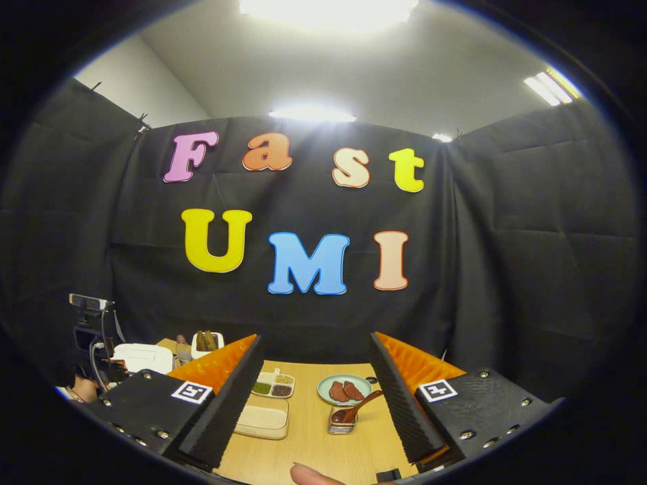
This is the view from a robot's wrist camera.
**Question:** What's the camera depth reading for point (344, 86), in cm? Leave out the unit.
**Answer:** 196.4

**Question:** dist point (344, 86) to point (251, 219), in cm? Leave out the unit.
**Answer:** 236.7

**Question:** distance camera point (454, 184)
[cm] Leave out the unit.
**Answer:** 101.8

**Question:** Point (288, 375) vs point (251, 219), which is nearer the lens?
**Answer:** point (288, 375)

